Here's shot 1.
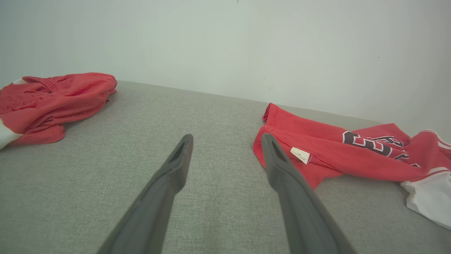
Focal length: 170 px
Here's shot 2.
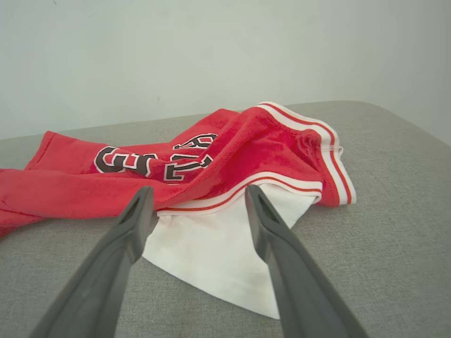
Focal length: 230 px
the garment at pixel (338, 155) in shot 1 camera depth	25.1 cm
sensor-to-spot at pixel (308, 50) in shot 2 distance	59.1 cm
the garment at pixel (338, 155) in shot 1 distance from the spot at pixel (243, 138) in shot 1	14.7 cm
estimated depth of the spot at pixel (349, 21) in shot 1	55.0 cm
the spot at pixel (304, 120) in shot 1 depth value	34.3 cm
